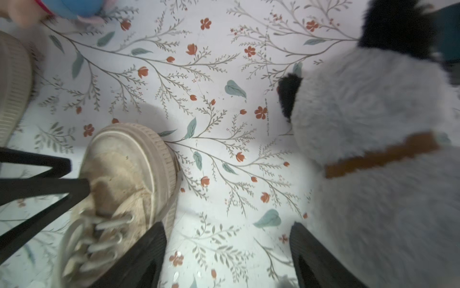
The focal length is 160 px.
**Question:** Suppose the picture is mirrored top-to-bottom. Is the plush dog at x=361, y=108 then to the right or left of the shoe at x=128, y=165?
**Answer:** right

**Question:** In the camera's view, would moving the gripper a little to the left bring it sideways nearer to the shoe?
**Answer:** yes

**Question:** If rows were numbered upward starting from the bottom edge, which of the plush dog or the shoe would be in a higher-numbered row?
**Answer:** the plush dog

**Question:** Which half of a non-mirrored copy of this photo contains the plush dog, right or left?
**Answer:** right

